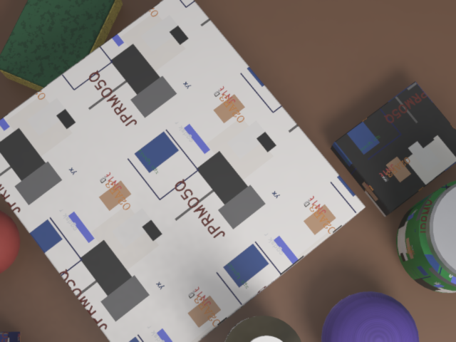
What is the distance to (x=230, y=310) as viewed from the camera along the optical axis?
1.863 ft

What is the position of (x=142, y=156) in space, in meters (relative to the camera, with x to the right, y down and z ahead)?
(-0.064, -0.011, 0.590)

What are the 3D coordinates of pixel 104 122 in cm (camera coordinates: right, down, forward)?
(-9.4, -3.6, 59.5)

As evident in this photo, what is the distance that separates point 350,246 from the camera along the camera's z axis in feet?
2.155

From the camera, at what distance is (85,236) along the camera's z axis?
57.8 cm

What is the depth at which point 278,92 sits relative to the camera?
2.239 feet

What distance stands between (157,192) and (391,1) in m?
0.282

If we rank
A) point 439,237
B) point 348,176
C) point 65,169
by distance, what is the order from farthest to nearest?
point 348,176, point 65,169, point 439,237

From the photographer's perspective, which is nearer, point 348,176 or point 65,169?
point 65,169

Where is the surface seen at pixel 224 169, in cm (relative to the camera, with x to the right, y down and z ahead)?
(-0.2, -0.1, 58.8)

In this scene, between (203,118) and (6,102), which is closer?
(203,118)

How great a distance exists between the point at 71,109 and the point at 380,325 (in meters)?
0.281

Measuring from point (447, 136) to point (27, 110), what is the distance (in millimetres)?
338

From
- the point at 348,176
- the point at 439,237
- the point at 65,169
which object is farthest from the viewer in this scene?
the point at 348,176

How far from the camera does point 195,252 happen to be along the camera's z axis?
57.6 centimetres

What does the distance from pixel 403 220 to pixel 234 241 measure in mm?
153

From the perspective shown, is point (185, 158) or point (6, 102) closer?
point (185, 158)

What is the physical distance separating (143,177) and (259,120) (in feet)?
0.320

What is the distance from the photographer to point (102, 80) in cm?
60.1

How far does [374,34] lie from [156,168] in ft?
0.792

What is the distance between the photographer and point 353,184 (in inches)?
26.26

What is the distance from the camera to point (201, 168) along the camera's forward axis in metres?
0.588

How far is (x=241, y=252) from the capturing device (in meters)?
0.576
